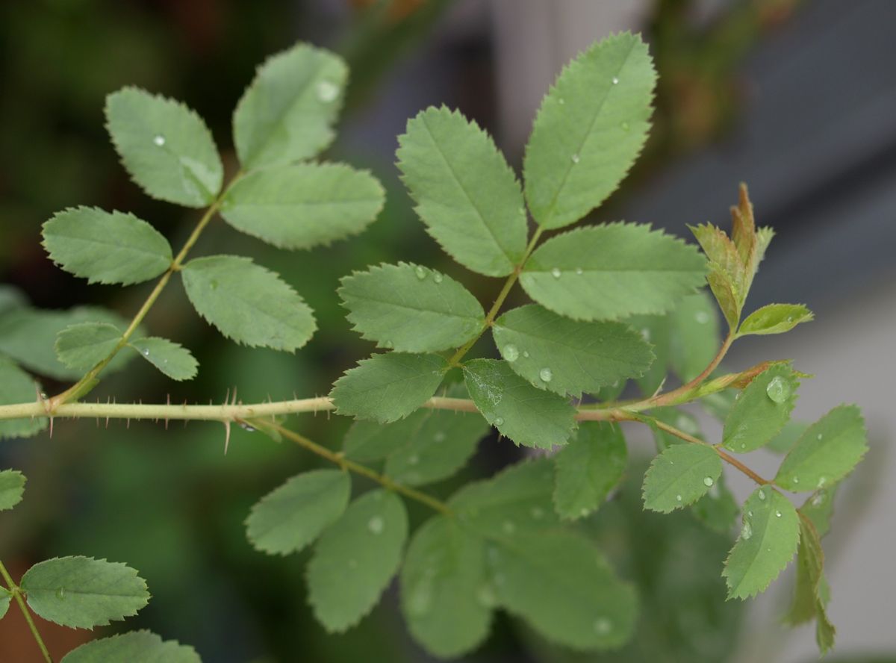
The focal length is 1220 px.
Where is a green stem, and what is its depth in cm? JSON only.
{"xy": [142, 310], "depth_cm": 13.8}
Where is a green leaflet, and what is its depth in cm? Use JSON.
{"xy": [590, 129], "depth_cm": 13.2}
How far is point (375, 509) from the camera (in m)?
0.159
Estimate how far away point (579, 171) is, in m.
0.134
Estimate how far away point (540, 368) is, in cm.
13.0
